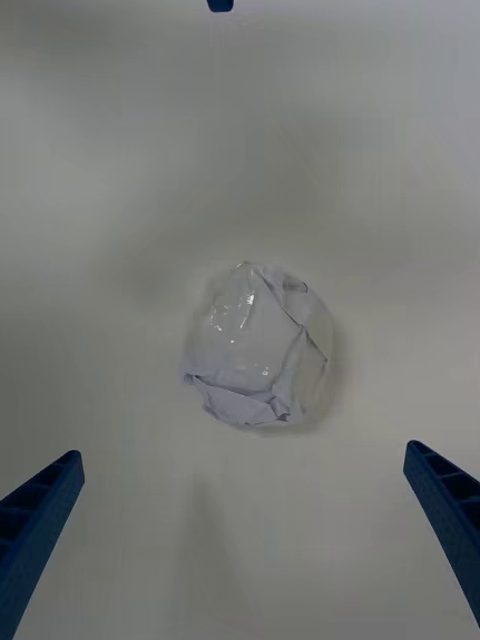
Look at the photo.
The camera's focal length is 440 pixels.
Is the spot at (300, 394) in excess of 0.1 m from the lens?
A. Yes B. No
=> A.
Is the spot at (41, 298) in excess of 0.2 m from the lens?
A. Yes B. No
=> A.
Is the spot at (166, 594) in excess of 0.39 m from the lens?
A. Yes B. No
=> B.
